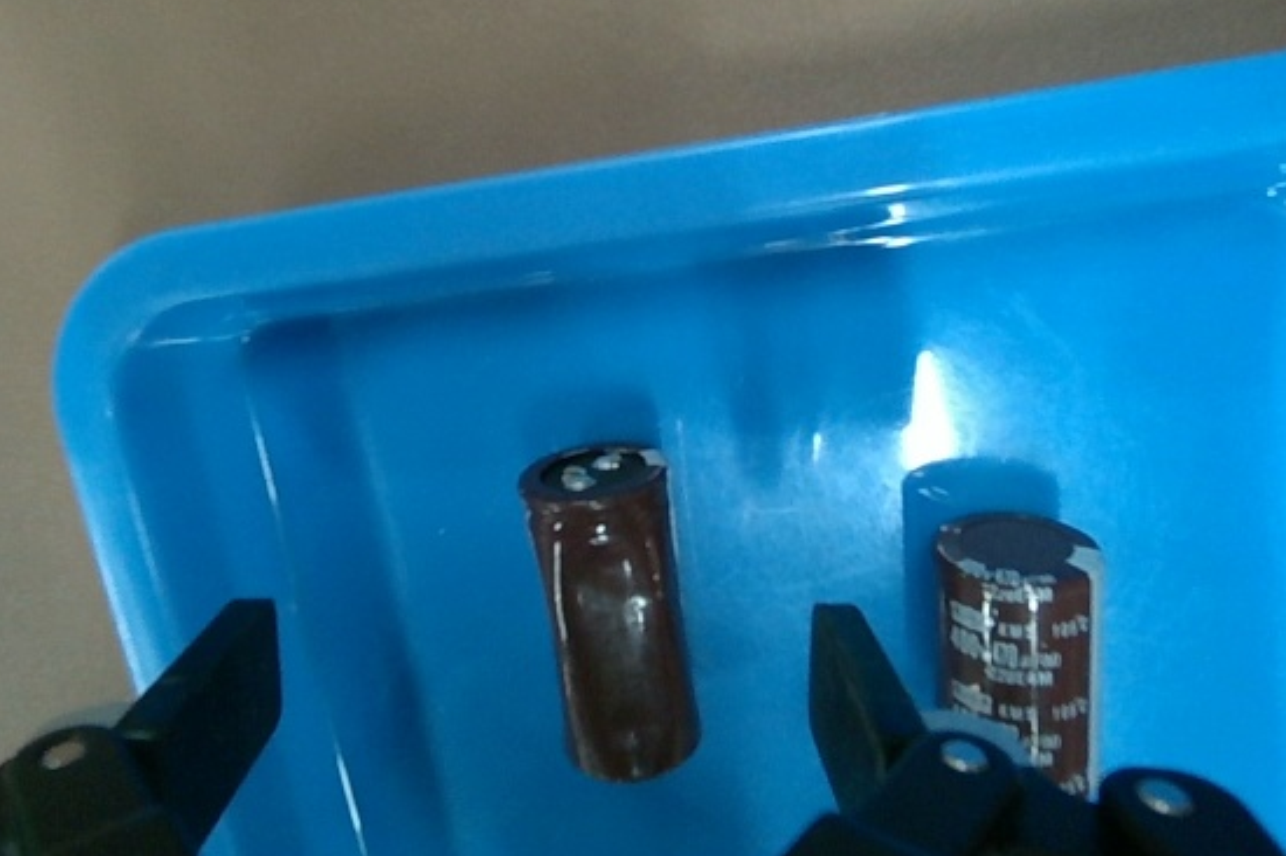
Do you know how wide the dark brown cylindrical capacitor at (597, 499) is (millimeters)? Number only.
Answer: 23
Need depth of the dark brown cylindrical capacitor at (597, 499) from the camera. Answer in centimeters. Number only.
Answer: 16.5
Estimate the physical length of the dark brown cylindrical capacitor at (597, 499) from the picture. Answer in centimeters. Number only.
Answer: 6.4
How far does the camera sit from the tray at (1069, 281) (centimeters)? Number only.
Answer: 17.1
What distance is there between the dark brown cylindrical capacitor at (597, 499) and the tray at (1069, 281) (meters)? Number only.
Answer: 0.098
